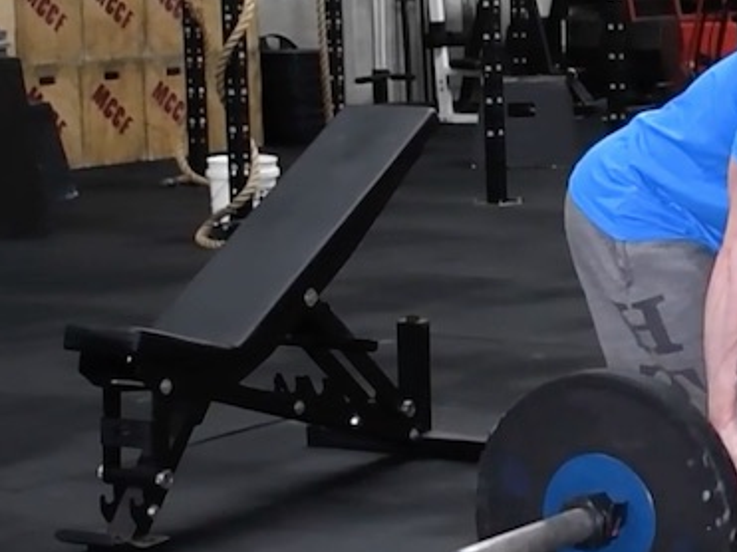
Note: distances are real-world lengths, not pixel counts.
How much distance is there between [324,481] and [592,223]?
5.67 feet

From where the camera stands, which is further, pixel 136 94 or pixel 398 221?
pixel 136 94

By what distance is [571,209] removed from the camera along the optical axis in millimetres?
2818

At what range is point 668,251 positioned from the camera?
8.82 ft

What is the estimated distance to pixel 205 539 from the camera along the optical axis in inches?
157

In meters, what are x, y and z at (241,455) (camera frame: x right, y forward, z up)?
(-0.27, 4.64, -0.38)

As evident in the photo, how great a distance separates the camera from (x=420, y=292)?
6.73m

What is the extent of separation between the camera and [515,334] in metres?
5.89

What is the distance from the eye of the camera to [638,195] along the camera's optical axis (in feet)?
8.88

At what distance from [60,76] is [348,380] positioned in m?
6.22

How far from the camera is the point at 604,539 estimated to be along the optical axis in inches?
96.3

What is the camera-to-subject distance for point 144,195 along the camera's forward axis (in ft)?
31.4

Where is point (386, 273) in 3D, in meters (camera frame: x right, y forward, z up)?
(0.06, 7.16, 0.01)

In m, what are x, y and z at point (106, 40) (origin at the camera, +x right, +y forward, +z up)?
(-1.24, 10.62, 1.12)

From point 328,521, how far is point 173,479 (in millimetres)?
332

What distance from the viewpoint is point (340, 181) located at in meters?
4.32

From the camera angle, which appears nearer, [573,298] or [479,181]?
[573,298]

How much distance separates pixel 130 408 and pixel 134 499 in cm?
113

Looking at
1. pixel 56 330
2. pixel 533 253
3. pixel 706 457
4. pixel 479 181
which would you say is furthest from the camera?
pixel 479 181

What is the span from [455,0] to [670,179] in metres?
10.2

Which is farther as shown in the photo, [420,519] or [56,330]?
[56,330]

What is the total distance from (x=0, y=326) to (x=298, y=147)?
16.2 feet

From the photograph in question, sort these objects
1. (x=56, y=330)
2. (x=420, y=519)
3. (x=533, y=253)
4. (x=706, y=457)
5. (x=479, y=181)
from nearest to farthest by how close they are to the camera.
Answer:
1. (x=706, y=457)
2. (x=420, y=519)
3. (x=56, y=330)
4. (x=533, y=253)
5. (x=479, y=181)
